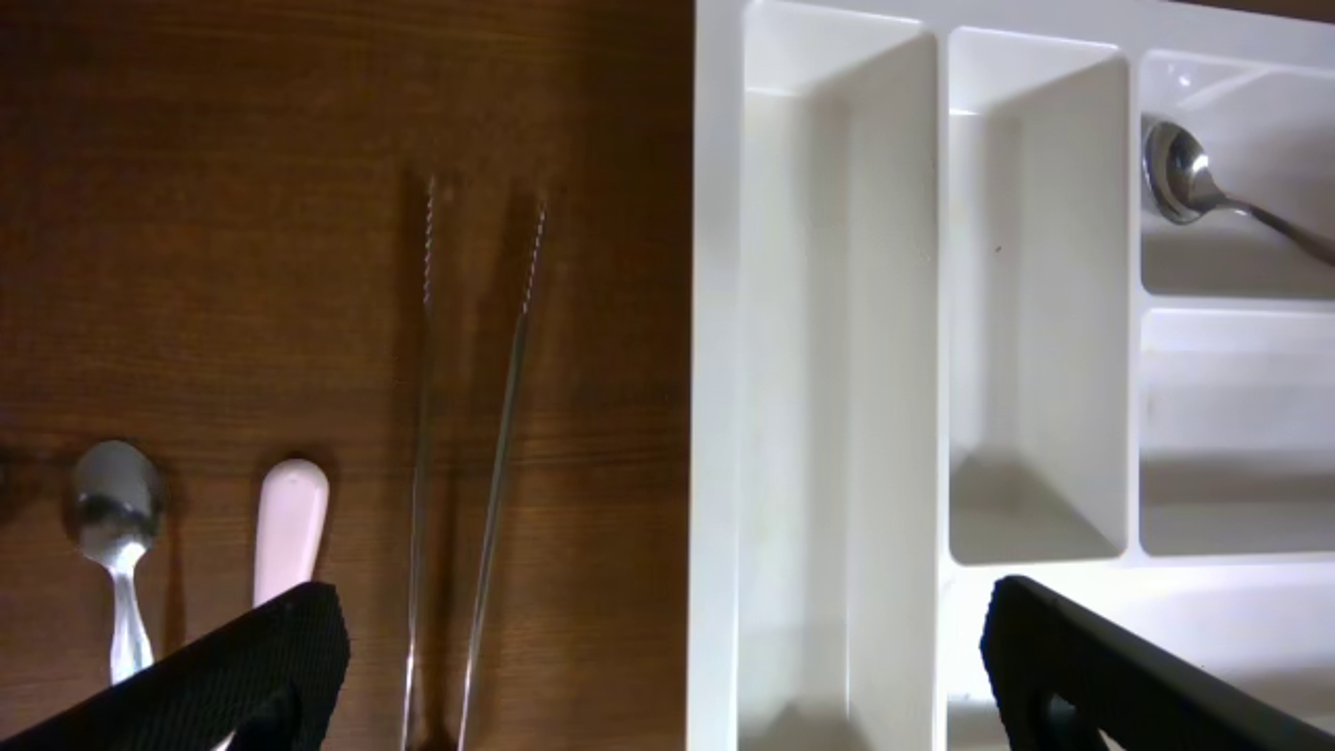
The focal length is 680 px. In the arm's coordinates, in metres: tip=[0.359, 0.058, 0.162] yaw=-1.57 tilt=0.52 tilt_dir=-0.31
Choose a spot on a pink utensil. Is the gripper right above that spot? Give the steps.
Pink utensil: pixel (293, 520)
Going straight down, the gripper lands at: (589, 481)
Offset right in the picture ≈ -0.105 m
Offset up in the picture ≈ -0.013 m
Picture right, in the arm's axes = (cos(yaw), sin(yaw)) = (cos(-1.57), sin(-1.57)) = (0.001, -1.000)
Picture up, in the arm's axes = (-sin(yaw), cos(yaw)) = (1.000, 0.001)
Move = offset right × picture right + offset up × picture up = -0.105 × (0.001, -1.000) + (-0.013) × (1.000, 0.001) = (-0.013, 0.105) m
Target = tip + move = (0.359, 0.058) + (-0.013, 0.105) = (0.346, 0.163) m
Distance to move = √((-0.013)² + 0.105²) = 0.106 m
Lined up (within 0.02 m)? 0.106 ≥ 0.02, so no
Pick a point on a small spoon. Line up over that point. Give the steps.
Small spoon: pixel (115, 512)
Going straight down, the gripper lands at: (589, 481)
Offset right in the picture ≈ -0.162 m
Offset up in the picture ≈ -0.009 m
Picture right, in the arm's axes = (cos(yaw), sin(yaw)) = (cos(-1.57), sin(-1.57)) = (0.001, -1.000)
Picture up, in the arm's axes = (-sin(yaw), cos(yaw)) = (1.000, 0.001)
Move = offset right × picture right + offset up × picture up = -0.162 × (0.001, -1.000) + (-0.009) × (1.000, 0.001) = (-0.009, 0.162) m
Target = tip + move = (0.359, 0.058) + (-0.009, 0.162) = (0.350, 0.220) m
Distance to move = √((-0.009)² + 0.162²) = 0.162 m
Lined up before moving (within 0.02 m)? 0.162 ≥ 0.02, so no
